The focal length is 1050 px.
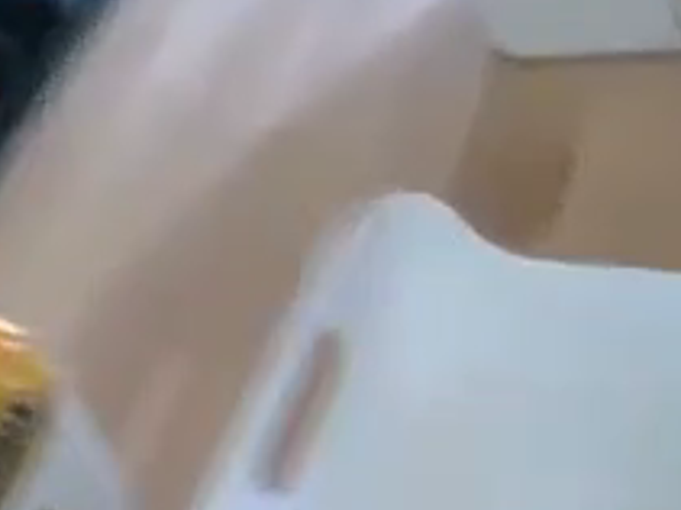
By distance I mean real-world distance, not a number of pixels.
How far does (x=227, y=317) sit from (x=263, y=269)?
0.087ft

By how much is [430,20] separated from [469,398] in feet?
0.759

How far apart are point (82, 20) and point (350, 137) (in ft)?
0.694

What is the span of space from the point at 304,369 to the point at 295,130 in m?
0.212

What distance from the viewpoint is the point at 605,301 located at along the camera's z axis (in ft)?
1.035

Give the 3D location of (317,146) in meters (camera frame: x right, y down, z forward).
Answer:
(-0.011, -0.047, 0.474)

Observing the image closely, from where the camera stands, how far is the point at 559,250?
1.294 feet

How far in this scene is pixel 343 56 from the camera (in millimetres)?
517

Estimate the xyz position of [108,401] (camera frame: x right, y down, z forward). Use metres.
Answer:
(-0.091, 0.057, 0.398)

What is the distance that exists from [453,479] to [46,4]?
1.259 ft

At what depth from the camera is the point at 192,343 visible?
41.0 centimetres

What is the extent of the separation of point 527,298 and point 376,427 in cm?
6.1

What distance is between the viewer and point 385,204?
1.021 ft

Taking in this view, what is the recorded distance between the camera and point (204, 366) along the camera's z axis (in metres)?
0.399

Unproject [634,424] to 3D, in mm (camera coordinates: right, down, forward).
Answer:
(90, 53, 327)

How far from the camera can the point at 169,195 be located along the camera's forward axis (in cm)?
47.9

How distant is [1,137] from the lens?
1.771 ft

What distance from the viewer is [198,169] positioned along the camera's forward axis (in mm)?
487
